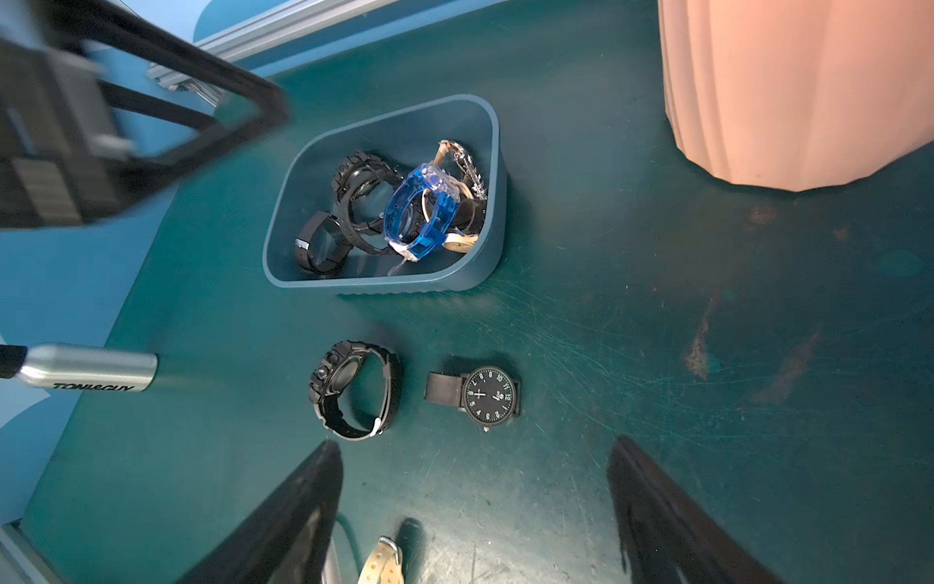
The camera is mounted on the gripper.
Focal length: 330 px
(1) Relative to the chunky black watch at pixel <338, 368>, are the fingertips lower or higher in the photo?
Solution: Lower.
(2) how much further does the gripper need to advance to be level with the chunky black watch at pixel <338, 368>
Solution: 15.4cm.
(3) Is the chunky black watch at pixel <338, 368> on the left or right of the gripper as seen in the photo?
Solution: Left.
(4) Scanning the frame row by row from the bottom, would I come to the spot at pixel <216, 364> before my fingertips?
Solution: No.
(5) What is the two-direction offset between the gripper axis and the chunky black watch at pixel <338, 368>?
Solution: 11.0cm to the left, 9.8cm down.
